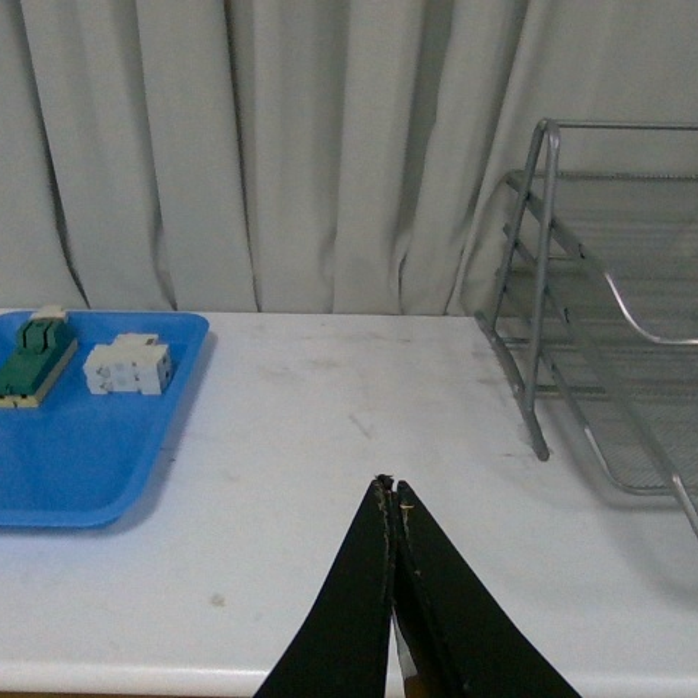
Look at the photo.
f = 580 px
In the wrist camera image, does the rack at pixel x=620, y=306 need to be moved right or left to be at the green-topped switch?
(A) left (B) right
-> A
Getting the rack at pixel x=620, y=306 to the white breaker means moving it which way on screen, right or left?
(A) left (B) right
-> A
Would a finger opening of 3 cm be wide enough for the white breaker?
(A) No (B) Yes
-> A
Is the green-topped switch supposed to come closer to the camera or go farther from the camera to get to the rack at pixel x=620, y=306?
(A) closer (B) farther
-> A
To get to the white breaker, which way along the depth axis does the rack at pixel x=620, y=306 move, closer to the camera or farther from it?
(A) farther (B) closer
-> A
